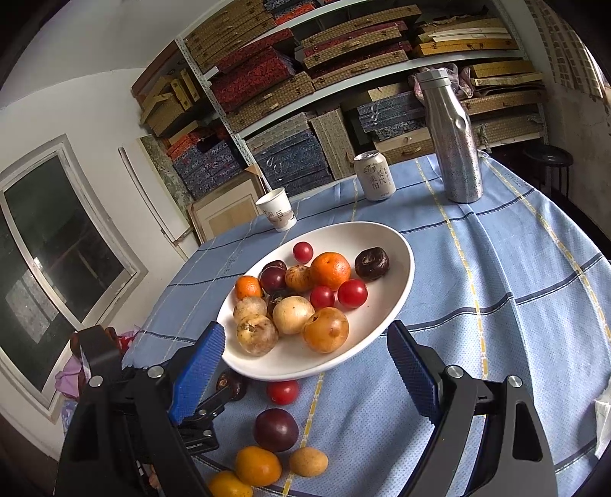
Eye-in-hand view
Operator: Of the surface at (x=449, y=297) and the surface at (x=351, y=229), is the latter farther from the camera?
Robot: Yes.
Operator: Of the surface at (x=326, y=153) and the surface at (x=472, y=161), is the latter farther from the camera?
Robot: No.
Operator: Of the surface at (x=410, y=82) and the surface at (x=317, y=437), is the latter farther from the camera?
Robot: No.
Operator: Looking at this photo, what's the depth of the surface at (x=261, y=174)? Give it in centimetres. Round it. Don't use digits.
Robot: One hundred thirty-two centimetres.
